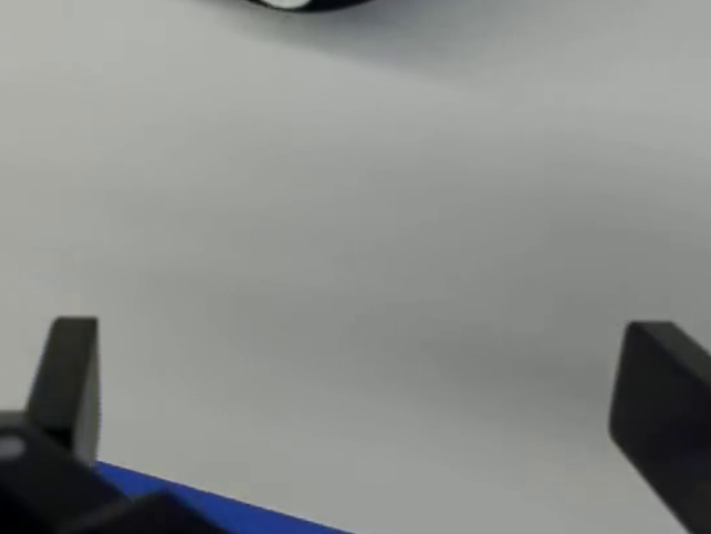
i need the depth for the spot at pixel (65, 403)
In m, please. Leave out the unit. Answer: 0.124
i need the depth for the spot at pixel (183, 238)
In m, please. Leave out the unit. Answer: 0.428
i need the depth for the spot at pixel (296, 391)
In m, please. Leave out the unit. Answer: 0.457
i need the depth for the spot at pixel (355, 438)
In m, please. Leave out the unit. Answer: 0.467
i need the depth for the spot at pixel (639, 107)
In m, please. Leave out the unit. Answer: 0.404
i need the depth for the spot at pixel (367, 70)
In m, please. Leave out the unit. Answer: 0.398
